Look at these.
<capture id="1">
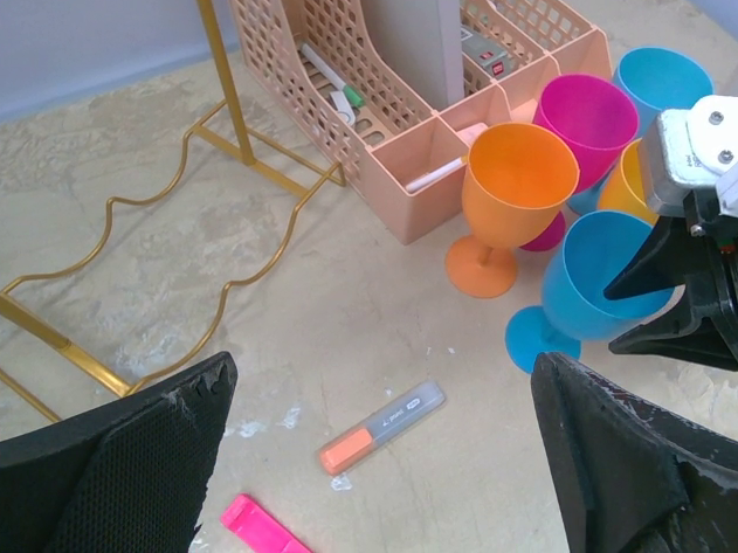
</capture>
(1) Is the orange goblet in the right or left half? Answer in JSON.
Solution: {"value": "right"}
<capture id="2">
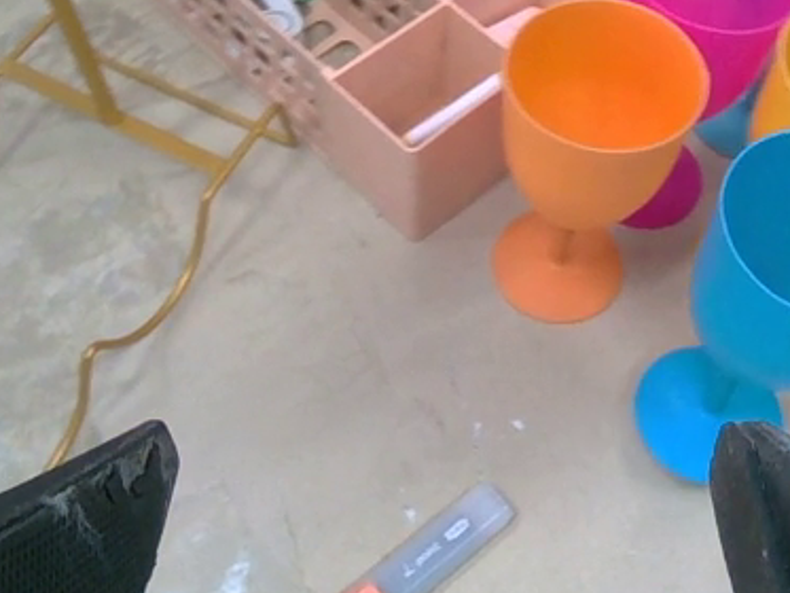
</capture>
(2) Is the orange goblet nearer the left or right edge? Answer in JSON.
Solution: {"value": "right"}
